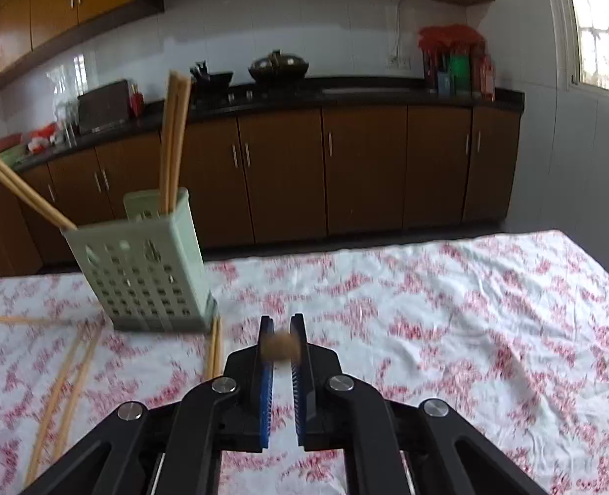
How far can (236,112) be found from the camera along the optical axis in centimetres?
125.3

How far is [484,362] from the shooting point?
0.252 m

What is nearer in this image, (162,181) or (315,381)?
(315,381)

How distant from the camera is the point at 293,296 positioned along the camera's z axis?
1.191 feet

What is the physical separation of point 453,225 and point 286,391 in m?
1.740

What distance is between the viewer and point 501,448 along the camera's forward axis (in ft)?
0.555

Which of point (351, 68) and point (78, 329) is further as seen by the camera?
point (351, 68)

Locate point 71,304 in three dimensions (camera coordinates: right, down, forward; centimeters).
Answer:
(-34.3, 8.5, 35.1)

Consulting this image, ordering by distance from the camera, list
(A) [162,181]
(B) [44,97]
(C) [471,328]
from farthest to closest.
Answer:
(B) [44,97] > (C) [471,328] > (A) [162,181]

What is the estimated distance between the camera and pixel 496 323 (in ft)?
0.951

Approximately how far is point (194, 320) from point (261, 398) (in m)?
0.260

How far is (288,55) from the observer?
1.345 m

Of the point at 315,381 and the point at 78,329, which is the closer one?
the point at 315,381

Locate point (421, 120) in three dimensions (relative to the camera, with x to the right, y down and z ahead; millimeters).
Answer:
(581, -617, 1328)

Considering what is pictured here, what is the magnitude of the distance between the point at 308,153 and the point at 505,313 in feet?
3.995

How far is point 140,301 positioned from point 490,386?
0.363m

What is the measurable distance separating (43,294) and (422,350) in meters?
0.562

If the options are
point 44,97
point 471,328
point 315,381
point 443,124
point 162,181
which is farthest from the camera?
point 44,97

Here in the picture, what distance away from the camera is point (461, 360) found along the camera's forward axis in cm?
26.1

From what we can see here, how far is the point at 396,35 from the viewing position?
157.1 centimetres

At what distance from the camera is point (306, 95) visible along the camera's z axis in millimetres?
1367

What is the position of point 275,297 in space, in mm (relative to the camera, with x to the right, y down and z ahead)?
(-35, 60, 362)

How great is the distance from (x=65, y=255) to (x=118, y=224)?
190.1cm
